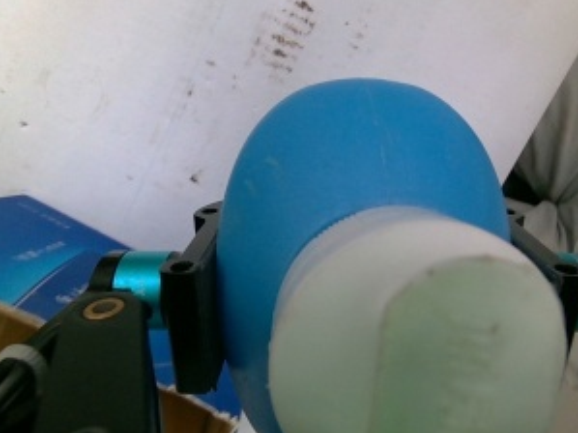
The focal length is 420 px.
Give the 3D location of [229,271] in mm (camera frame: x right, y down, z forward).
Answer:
(-12, 11, 87)

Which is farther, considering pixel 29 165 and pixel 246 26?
pixel 29 165

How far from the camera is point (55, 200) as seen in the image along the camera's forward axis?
1.301 feet

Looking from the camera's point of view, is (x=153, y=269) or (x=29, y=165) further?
(x=29, y=165)

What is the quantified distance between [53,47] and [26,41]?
2.3 cm

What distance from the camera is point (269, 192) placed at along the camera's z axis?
0.082m

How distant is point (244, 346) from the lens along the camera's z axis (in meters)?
0.085

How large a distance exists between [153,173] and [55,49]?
13.2 cm

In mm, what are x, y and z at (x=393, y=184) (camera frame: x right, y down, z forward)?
(19, -6, 76)

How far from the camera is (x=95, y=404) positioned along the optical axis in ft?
0.183

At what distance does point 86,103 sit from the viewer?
38.2cm

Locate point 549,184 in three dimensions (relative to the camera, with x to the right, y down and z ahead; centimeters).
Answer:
(34.7, -4.2, 53.3)

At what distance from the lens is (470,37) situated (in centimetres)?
36.6

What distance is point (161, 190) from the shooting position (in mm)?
393

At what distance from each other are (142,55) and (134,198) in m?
0.126

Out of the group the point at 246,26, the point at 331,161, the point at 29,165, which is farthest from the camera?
the point at 29,165

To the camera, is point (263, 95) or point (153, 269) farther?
point (263, 95)

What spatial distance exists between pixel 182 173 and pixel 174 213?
0.126 ft

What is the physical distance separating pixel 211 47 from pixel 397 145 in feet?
1.091

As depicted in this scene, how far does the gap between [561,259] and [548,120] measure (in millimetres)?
501

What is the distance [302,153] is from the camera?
0.269 feet

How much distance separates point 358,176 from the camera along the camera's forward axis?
0.252 feet

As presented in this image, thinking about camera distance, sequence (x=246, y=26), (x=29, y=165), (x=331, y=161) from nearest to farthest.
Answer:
(x=331, y=161), (x=246, y=26), (x=29, y=165)
